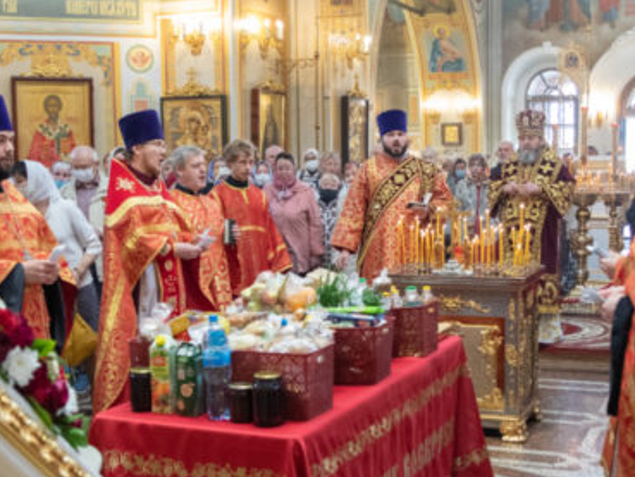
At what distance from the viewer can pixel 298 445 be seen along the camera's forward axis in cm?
311

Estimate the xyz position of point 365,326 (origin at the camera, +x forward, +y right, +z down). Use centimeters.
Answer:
(388, 20, 36)

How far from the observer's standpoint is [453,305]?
5.98 meters

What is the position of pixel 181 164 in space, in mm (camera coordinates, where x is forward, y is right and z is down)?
(5591, -786, -427)

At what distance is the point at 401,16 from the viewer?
22.0 m

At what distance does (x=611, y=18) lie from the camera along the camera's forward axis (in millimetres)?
22226

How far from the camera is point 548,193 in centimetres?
850

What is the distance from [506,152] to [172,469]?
7026 millimetres

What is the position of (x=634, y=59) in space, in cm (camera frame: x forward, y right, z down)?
(2246, 760, -429)

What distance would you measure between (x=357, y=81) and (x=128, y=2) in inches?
144

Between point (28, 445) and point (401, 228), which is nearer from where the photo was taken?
point (28, 445)

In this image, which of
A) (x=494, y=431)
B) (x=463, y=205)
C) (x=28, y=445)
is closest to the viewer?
(x=28, y=445)

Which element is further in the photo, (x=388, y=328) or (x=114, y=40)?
(x=114, y=40)

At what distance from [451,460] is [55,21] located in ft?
37.4

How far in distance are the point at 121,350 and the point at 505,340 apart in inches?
94.9

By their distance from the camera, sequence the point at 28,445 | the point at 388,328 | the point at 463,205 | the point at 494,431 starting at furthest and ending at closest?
the point at 463,205 > the point at 494,431 > the point at 388,328 > the point at 28,445

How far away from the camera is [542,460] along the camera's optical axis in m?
5.58

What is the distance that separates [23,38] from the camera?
14256mm

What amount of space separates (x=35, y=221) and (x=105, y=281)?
532 mm

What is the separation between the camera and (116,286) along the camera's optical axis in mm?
5009

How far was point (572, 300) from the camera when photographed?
1083 centimetres

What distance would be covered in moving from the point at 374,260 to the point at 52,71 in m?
8.91
